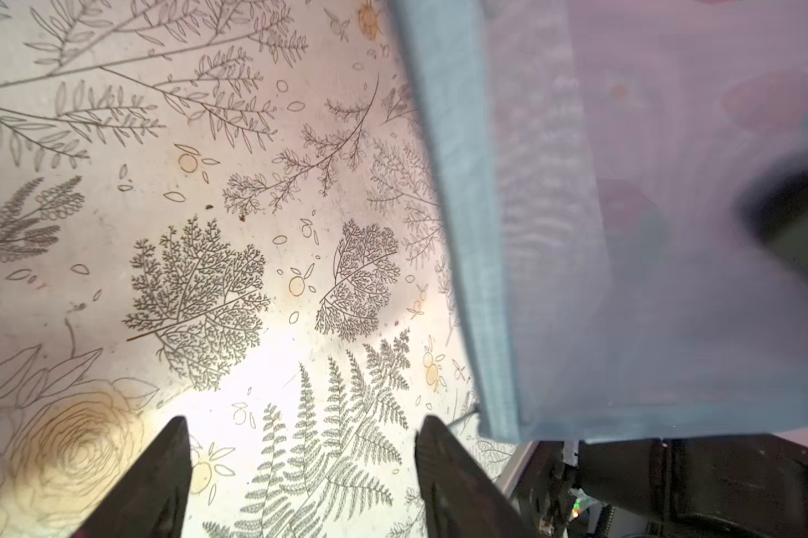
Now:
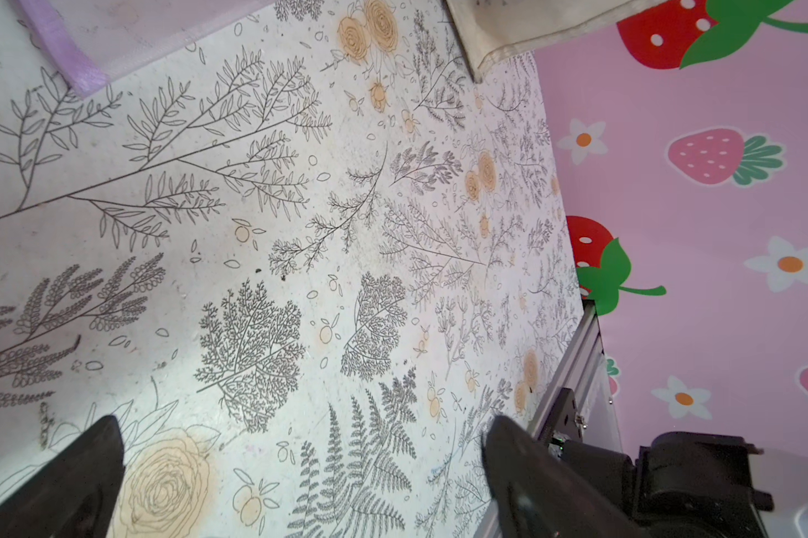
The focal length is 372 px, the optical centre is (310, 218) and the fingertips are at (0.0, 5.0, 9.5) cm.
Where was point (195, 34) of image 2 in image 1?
out of view
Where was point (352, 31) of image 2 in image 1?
out of view
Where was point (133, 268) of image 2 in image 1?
[40, 191]
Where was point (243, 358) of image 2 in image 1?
[189, 306]
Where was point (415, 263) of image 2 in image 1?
[411, 214]
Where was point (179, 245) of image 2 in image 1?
[103, 169]
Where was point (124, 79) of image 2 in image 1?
out of view
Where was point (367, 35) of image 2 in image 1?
out of view
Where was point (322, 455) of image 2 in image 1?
[290, 420]
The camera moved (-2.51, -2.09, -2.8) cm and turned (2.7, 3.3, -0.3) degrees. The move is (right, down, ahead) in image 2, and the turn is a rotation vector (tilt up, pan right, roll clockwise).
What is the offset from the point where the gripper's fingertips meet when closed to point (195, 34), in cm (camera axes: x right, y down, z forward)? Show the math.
Same point in image 1: out of view, so can't triangulate
Depth ≈ 16.8 cm
Right of the camera ≈ -5.2 cm
Down from the camera ≈ -7.8 cm
Offset = (right, down, depth) − fingertips = (-5.2, -7.8, 16.8) − (0.0, 5.0, 9.5) = (-5.2, -12.8, 7.3) cm
Between the fingers? no
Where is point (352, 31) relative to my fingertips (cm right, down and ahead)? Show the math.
Same point in image 1: out of view, so can't triangulate
Depth ≈ 24.5 cm
Right of the camera ≈ 2.8 cm
Down from the camera ≈ -11.5 cm
Offset = (right, down, depth) − fingertips = (2.8, -11.5, 24.5) − (0.0, 5.0, 9.5) = (2.8, -16.5, 15.0) cm
Between the fingers? no
